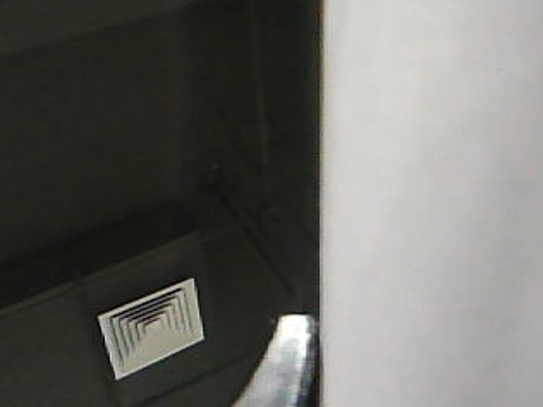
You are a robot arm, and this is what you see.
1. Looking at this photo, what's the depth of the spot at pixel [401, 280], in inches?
~2.9 inches
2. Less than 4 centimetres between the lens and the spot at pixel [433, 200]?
no
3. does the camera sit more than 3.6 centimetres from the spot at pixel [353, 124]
yes
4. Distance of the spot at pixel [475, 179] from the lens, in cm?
~6.6 centimetres
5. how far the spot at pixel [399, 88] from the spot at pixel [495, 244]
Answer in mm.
~15 millimetres
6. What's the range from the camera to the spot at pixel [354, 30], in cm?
~7.0 centimetres
